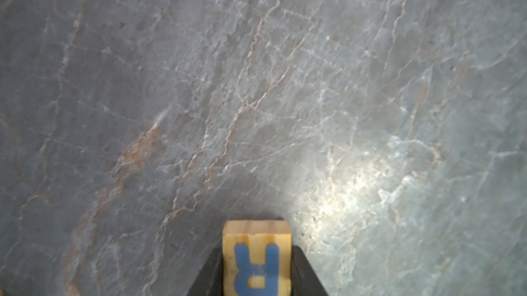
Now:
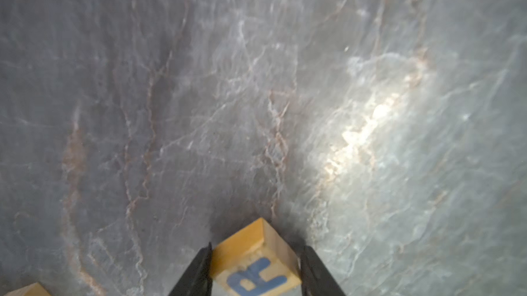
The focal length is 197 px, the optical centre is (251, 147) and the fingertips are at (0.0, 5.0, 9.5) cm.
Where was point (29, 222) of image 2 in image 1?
[43, 209]
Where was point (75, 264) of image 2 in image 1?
[68, 274]
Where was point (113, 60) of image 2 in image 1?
[215, 85]
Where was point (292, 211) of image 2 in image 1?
[325, 252]
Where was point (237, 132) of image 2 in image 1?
[297, 168]
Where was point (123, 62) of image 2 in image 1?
[223, 89]
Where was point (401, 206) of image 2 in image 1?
[415, 265]
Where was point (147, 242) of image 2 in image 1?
[170, 259]
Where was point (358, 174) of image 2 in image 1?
[385, 229]
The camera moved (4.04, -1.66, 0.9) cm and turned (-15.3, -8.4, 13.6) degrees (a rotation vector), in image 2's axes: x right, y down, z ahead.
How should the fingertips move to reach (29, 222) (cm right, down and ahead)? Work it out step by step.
Match in image 1: (43, 209)
Lens distortion: small
Without the rotation = (43, 209) rotated by (15.3, 8.4, -13.6) degrees = (117, 186)
Parallax in x = 117 - 29 = 88 px
Pixels from centre = 117 - 251 = -134 px
Depth = (focal length × move right - pixels from centre × move ahead) / parallax = (197 × 4.04 - (-134) × 0.9) / 88 = (795.88 - (-120.6)) / 88 = 916.48 / 88 = 10.4 cm
Right of the camera ≈ -11.8 cm
Down from the camera ≈ 3.7 cm
From the fingertips = (right, down, depth) - fingertips = (-11.8, 3.7, 10.4) - (0.0, 5.0, 9.5) = (-11.8, -1.3, 0.9) cm
Is that point where the fingertips would close? no
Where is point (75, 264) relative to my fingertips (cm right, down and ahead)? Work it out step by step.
Match in image 1: (68, 274)
Lens distortion: small
Without the rotation = (68, 274) rotated by (15.3, 8.4, -13.6) degrees = (155, 228)
Parallax in x = 155 - 75 = 80 px
Pixels from centre = 155 - 251 = -96 px
Depth = (focal length × move right - pixels from centre × move ahead) / parallax = (197 × 4.04 - (-96) × 0.9) / 80 = (795.88 - (-86.4)) / 80 = 882.28 / 80 = 11.0 cm
Right of the camera ≈ -9.9 cm
Down from the camera ≈ 6.2 cm
From the fingertips = (right, down, depth) - fingertips = (-9.9, 6.2, 11.0) - (0.0, 5.0, 9.5) = (-9.9, 1.2, 1.5) cm
Is that point where the fingertips would close? no
